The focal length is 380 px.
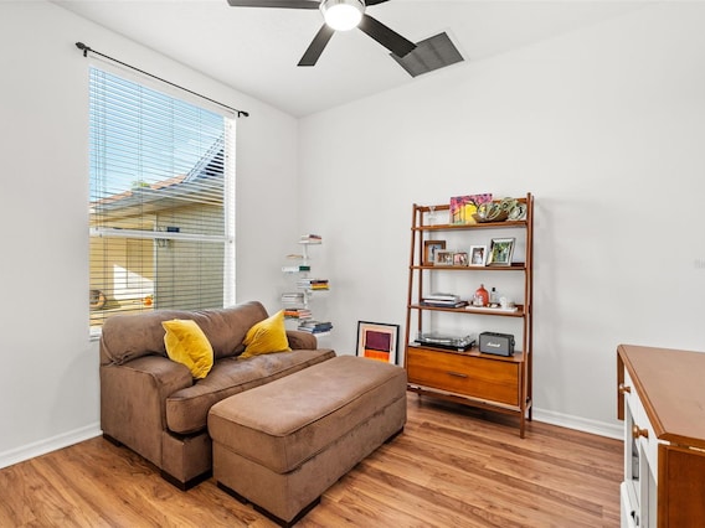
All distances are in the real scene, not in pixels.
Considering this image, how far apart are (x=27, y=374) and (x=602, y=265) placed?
3848mm

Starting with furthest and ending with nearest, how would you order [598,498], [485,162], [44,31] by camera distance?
[485,162] → [44,31] → [598,498]

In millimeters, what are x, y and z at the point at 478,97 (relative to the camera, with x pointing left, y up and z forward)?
(-1050, 1398, 3187)

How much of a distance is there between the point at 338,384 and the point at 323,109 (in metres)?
3.08

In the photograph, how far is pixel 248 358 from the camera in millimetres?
2793

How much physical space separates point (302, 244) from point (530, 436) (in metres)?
2.78

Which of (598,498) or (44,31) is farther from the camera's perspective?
(44,31)

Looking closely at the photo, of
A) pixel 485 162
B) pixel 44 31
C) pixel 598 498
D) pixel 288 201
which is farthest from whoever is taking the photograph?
pixel 288 201

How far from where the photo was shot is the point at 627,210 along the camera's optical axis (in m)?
2.61

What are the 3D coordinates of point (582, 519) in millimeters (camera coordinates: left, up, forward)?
(-1068, -1192, 1784)

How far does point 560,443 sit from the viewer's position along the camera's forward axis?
254 centimetres

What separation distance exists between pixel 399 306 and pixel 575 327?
1.44 metres

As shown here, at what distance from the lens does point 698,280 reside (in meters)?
2.41

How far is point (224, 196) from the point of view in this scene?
3592 mm

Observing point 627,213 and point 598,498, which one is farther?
point 627,213

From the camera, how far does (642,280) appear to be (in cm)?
257

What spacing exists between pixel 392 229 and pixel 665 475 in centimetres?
293

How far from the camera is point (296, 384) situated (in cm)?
222

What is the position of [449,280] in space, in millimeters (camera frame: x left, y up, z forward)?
(-846, -147, 3315)

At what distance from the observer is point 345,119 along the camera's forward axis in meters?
3.99

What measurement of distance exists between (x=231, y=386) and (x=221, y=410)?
311 mm

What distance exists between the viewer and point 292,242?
14.1 feet

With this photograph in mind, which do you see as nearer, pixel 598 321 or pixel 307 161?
pixel 598 321
